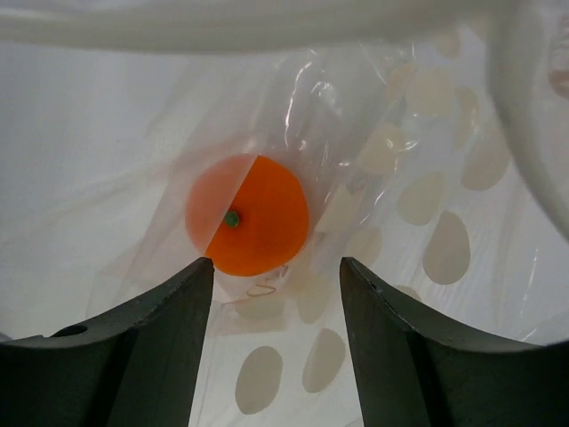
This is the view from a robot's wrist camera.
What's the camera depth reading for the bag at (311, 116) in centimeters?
23.0
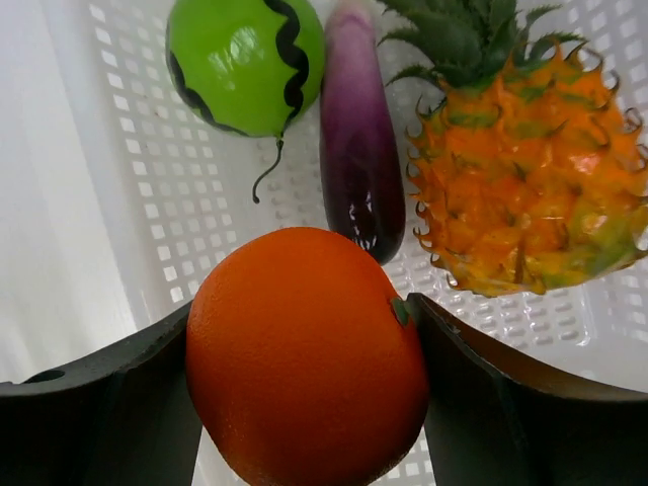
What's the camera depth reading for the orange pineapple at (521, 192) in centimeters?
15.2
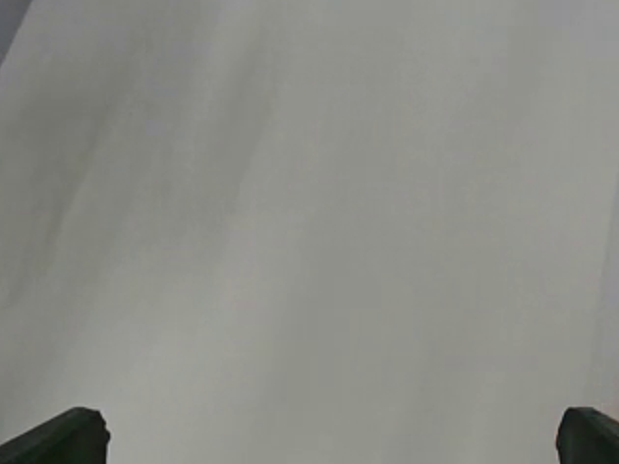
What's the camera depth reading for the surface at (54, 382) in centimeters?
59.0
